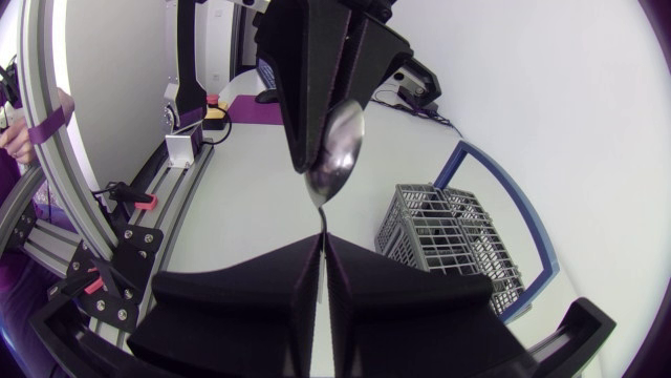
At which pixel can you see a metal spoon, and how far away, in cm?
(336, 158), 7.3 cm

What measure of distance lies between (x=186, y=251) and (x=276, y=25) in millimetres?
337

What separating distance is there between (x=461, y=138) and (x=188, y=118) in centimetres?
95.7

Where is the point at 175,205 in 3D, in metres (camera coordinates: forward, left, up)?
(0.325, 0.239, -0.045)

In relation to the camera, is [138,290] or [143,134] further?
[143,134]

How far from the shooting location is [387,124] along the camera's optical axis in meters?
0.813

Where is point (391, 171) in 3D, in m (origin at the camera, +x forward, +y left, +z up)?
(0.571, -0.162, 0.013)

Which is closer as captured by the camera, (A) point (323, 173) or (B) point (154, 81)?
(A) point (323, 173)

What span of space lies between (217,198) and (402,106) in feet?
2.866

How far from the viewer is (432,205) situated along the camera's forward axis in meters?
0.303

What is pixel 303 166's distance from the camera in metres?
0.078

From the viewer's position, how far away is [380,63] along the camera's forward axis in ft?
0.304

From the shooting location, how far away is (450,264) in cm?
22.2

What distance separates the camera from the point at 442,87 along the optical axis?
101.4 centimetres

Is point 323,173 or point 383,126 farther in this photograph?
point 383,126

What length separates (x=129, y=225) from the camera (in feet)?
0.861

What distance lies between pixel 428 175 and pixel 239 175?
461 mm

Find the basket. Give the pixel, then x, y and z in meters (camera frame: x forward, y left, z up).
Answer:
(451,233), at (0.255, -0.152, -0.068)

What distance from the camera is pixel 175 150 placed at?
0.394m
